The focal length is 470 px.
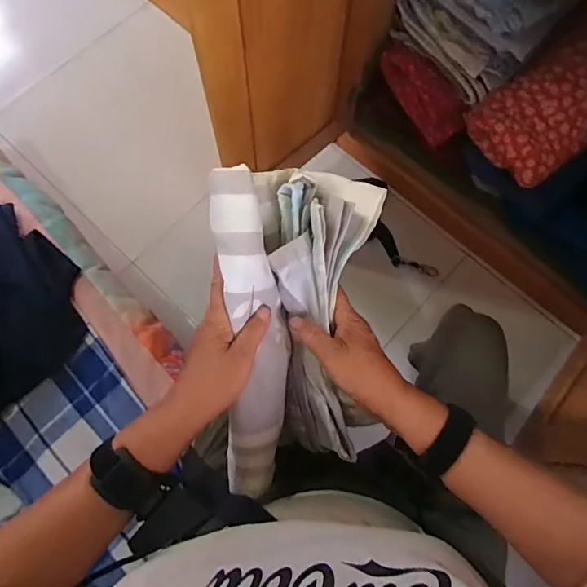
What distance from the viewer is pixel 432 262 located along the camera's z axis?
118.5cm

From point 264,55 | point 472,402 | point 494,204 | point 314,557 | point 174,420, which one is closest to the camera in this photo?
point 314,557

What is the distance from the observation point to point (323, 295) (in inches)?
16.59

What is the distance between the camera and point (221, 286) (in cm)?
40.1

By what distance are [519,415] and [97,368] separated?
880 mm

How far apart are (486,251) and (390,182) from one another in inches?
11.12

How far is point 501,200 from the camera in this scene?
3.530 ft

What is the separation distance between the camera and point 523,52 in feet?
2.77

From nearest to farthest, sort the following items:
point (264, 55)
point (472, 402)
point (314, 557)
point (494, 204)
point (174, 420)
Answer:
point (314, 557), point (174, 420), point (472, 402), point (264, 55), point (494, 204)

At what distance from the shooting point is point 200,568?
326 mm

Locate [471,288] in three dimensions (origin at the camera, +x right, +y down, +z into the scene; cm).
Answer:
(43.2, -1.3, 115.0)

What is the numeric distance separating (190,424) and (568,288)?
3.087 feet

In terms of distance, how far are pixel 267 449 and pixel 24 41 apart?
1.93 metres

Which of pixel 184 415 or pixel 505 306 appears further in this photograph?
pixel 505 306

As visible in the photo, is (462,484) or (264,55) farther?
(264,55)

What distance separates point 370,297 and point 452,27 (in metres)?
0.58

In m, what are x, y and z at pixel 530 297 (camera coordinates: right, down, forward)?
(0.537, 0.008, 1.075)

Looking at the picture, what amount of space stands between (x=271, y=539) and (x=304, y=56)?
0.76 meters

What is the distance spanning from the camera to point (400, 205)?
1183 millimetres

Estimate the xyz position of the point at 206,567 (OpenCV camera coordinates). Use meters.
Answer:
(-0.060, 0.189, 0.327)

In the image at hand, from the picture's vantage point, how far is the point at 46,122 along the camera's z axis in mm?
1251

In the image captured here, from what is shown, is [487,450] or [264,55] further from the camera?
[264,55]

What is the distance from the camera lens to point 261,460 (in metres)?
0.43
